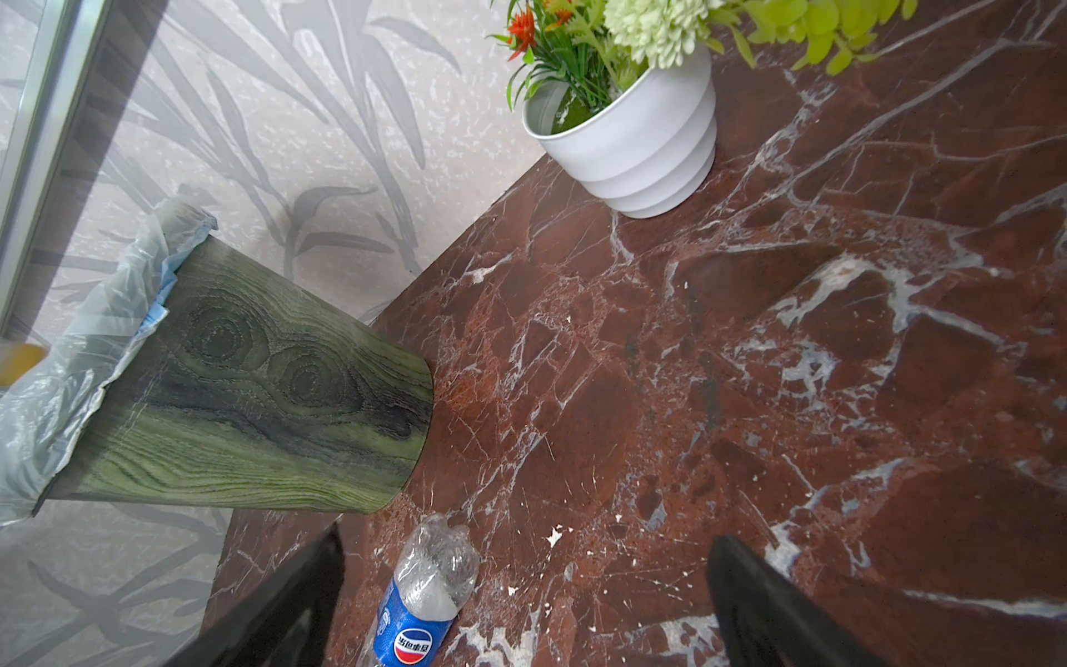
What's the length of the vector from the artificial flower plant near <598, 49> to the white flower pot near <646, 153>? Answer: Approx. 0.07 meters
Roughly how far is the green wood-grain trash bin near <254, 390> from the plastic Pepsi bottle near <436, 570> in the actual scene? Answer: Approx. 0.19 meters
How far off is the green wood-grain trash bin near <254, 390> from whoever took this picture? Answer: Approx. 0.29 meters
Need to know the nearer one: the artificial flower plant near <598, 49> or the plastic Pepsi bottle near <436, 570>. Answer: The artificial flower plant
